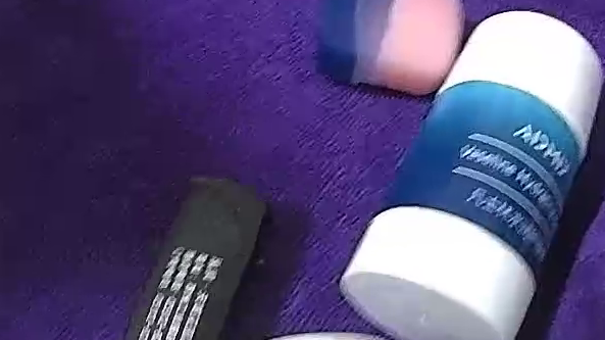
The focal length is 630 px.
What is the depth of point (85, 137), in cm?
15.3
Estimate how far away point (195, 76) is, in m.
0.161
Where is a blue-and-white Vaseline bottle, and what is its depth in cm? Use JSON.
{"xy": [444, 271], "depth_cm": 10.7}
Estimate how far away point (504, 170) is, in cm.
11.5
